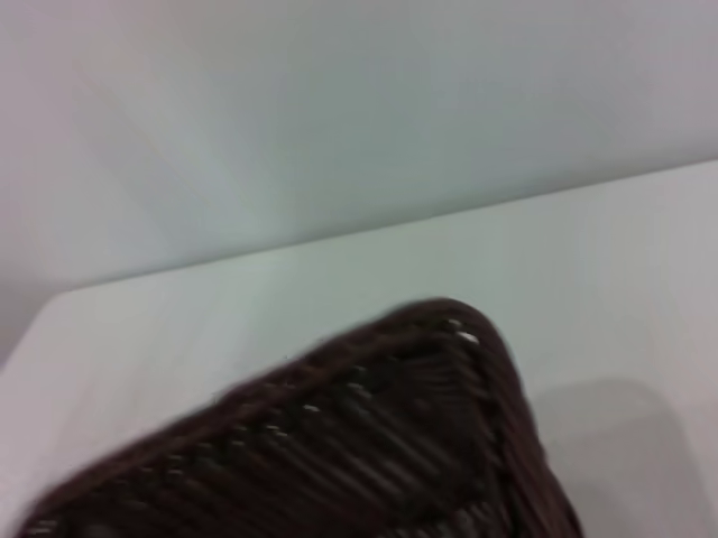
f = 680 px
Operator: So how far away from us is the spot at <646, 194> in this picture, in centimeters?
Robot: 43.1
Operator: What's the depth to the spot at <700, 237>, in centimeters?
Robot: 38.9
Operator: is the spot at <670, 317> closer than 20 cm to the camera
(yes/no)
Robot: No
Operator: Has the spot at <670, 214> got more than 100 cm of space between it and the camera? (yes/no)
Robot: No
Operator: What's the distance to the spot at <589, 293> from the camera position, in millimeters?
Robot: 404
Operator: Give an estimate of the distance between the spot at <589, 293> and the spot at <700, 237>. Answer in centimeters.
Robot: 6.8
